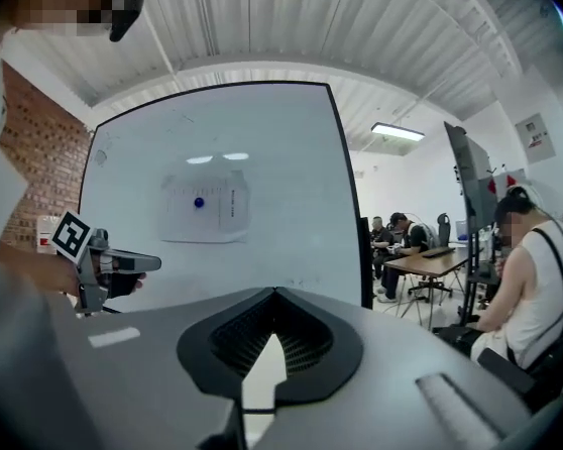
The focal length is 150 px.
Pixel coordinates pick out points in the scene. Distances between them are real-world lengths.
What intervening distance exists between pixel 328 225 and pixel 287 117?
1.281 feet

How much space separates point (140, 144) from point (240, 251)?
583 millimetres

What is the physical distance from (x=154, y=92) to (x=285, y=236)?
8.311 feet

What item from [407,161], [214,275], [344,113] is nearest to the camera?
[214,275]

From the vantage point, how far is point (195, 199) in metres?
0.418

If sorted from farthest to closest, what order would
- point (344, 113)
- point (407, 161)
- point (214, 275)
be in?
1. point (407, 161)
2. point (344, 113)
3. point (214, 275)

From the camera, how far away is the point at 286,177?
1.445 feet

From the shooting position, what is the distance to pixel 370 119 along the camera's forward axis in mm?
2062

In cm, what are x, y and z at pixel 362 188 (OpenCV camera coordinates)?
(208.5, -91.9, 358.4)

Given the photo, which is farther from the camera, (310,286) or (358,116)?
(358,116)

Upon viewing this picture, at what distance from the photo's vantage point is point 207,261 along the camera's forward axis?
0.409 m

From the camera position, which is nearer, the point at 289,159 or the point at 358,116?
the point at 289,159

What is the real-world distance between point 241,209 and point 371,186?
4.056 m

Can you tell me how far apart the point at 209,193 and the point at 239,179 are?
0.333ft

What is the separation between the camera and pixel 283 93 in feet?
1.512

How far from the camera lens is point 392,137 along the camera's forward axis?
8.034 feet

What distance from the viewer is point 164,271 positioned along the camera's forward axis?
39.6 centimetres

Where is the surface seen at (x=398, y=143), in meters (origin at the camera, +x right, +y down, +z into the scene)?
(2.550, -1.711, 2.593)

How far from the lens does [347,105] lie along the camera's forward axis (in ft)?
5.956

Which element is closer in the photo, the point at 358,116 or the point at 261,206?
the point at 261,206

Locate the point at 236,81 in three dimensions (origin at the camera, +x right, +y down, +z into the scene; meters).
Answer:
(-0.534, -1.747, 1.360)

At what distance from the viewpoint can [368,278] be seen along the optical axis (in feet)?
1.415

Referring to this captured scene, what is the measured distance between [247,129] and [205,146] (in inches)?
6.01
